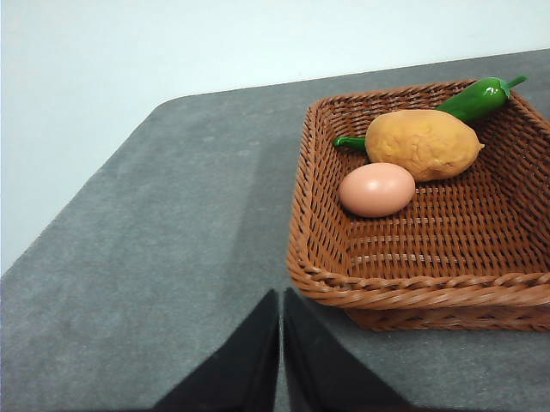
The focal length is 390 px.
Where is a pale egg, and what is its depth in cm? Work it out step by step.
Location: (377, 190)
Opposite edges: (339, 190), (414, 190)
Apparent size = 414 - 339 = 75 px
True size ≈ 5.8 cm
Distance = focal length · true size / apparent size = 390 · 5.8 / 75 = 30.2 cm
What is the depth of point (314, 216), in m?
0.263
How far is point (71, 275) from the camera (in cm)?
33.1
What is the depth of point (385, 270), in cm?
27.2
